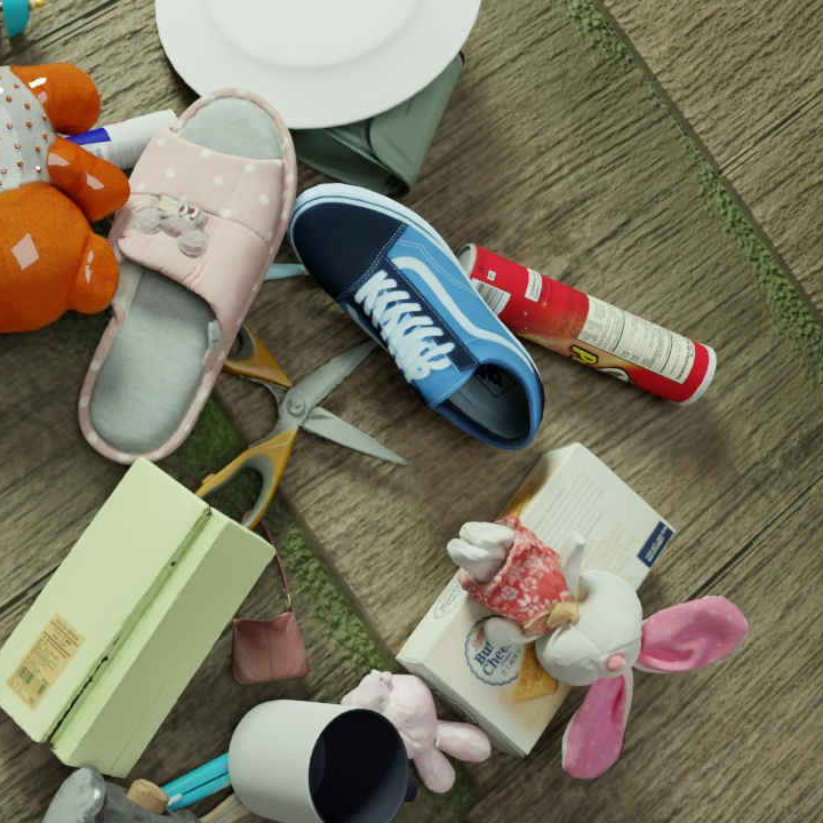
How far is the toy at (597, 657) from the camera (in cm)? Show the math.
Edges: (446, 545), (624, 732)
Real span across the line of sight: about 17.2 cm
Span in the image = sqrt((624 - 446)^2 + (732 - 545)^2) = 258 px
Focal length: about 1050 px
Distance from the camera = focal length * real span / span in the image = 1050 * 17.2 / 258 = 70.0 cm
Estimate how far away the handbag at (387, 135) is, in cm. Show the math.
Edges: (294, 146), (462, 68)
Real span across the line of sight: about 14.0 cm
Span in the image = sqrt((462 - 294)^2 + (146 - 68)^2) = 185 px
Distance from the camera = focal length * real span / span in the image = 1050 * 14.0 / 185 = 79.5 cm
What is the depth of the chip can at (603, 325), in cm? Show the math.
Edges: (459, 261), (715, 372)
Real span across the line of sight: about 21.7 cm
Span in the image = sqrt((715 - 459)^2 + (372 - 261)^2) = 279 px
Distance from the camera = focal length * real span / span in the image = 1050 * 21.7 / 279 = 81.7 cm
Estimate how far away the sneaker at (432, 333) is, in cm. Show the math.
Edges: (306, 189), (534, 438)
Real span across the line of sight: about 23.8 cm
Span in the image = sqrt((534 - 306)^2 + (438 - 189)^2) = 338 px
Distance from the camera = focal length * real span / span in the image = 1050 * 23.8 / 338 = 73.9 cm
